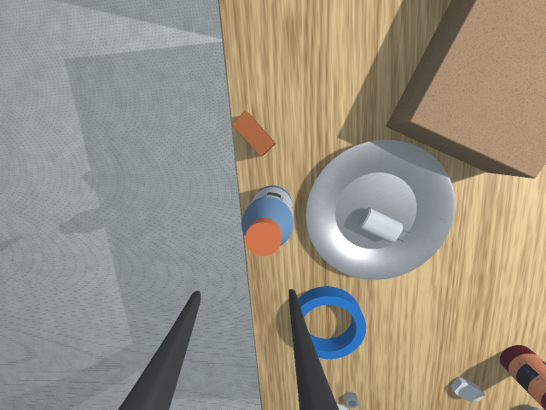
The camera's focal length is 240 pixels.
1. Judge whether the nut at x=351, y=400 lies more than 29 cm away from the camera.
Yes.
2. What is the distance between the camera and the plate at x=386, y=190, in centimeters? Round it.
31 cm, roughly.
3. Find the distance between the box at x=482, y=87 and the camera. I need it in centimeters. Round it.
About 22 cm from the camera.
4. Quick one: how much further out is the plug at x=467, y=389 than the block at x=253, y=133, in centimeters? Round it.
About 9 cm.
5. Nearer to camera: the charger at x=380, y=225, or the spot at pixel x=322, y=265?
The charger at x=380, y=225 is the nearer one.
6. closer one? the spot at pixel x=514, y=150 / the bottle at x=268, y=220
It's the bottle at x=268, y=220.
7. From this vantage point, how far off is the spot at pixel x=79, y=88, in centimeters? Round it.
It's about 113 cm away.
